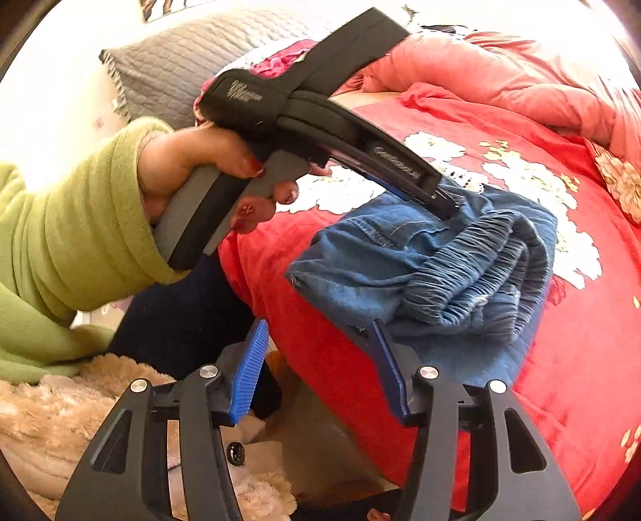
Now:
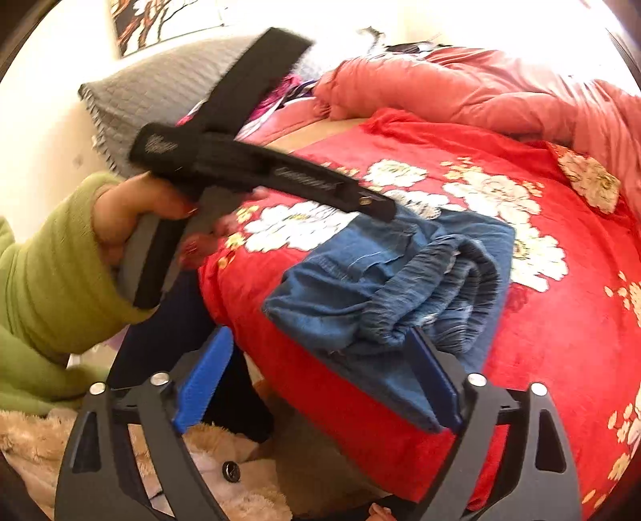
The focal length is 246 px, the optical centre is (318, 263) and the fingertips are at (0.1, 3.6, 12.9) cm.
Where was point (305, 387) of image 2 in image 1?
[326, 366]
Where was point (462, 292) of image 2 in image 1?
[511, 275]
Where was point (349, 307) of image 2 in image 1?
[392, 279]
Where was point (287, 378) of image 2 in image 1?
[306, 353]
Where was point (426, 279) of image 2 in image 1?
[480, 254]
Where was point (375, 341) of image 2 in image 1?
[420, 320]
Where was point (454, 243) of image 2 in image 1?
[510, 219]
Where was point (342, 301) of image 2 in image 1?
[383, 271]
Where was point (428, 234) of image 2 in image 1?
[477, 208]
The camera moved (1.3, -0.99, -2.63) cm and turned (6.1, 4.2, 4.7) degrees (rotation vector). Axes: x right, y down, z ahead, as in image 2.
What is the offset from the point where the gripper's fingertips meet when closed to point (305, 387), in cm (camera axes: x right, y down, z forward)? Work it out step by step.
Match in image 1: (326, 366)
Lens distortion: too large to triangulate
Depth ≈ 20.5 cm
Right of the camera ≈ -1.1 cm
Down from the camera ≈ 11.4 cm
Offset = (right, down, depth) − fingertips = (-1.1, 11.4, 20.5) − (0.1, 3.6, 12.9) = (-1.2, 7.8, 7.6) cm
If I closed now, would that point be between the fingertips? no
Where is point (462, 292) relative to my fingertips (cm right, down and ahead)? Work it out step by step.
Match in image 1: (511, 275)
Lens distortion: too large to triangulate
Depth ≈ 17.0 cm
Right of the camera ≈ 11.4 cm
Down from the camera ≈ 2.3 cm
Offset = (right, down, depth) − fingertips = (11.4, 2.3, 17.0) − (0.1, 3.6, 12.9) = (11.3, -1.3, 4.1) cm
If I closed now, would that point be between the fingertips? no
